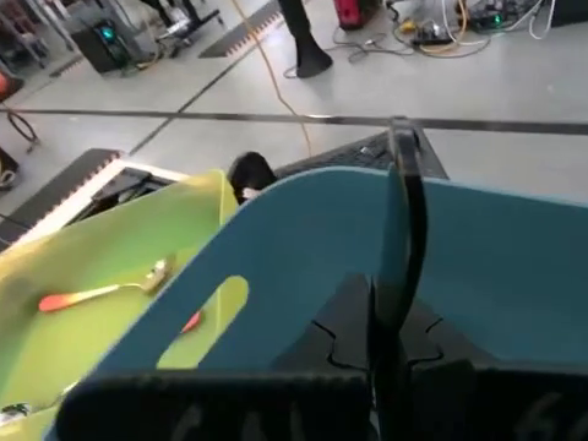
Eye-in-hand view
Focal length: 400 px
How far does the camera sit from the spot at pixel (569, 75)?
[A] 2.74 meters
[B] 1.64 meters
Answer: B
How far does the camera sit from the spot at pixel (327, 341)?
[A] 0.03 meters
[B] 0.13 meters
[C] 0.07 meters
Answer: C
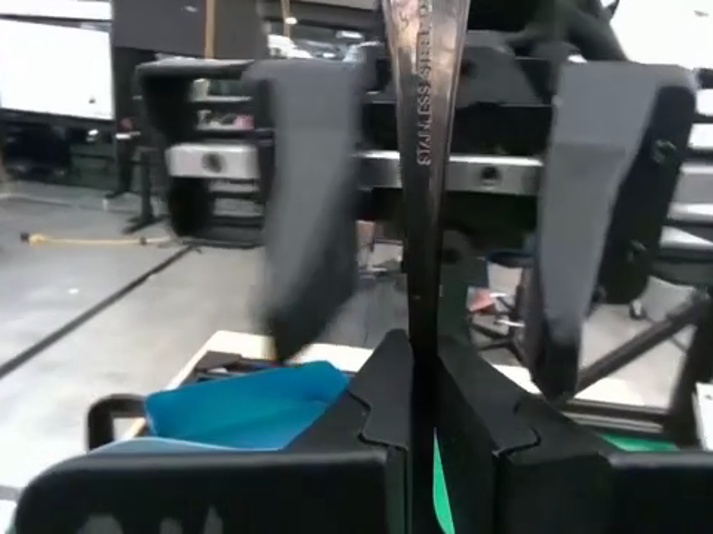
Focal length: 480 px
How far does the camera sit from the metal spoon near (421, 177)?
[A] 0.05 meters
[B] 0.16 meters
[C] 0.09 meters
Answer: C
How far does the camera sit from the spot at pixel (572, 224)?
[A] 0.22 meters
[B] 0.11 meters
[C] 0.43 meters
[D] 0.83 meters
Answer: B
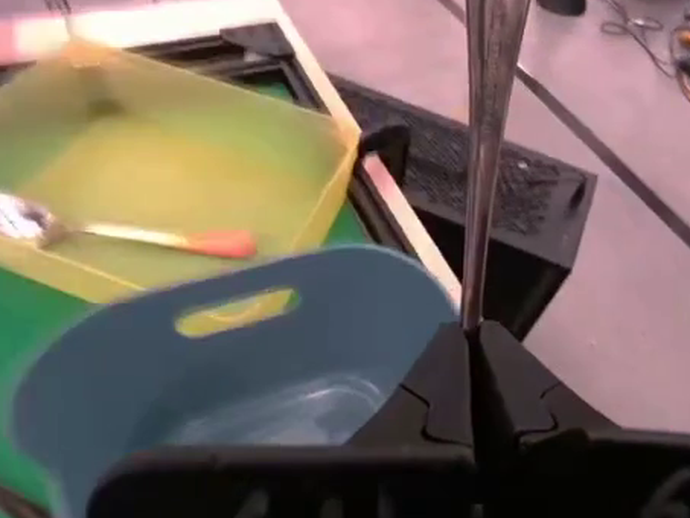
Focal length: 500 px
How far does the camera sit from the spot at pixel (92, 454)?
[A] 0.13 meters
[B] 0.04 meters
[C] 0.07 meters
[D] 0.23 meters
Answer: D
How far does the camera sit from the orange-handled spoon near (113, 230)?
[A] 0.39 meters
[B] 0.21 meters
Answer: A
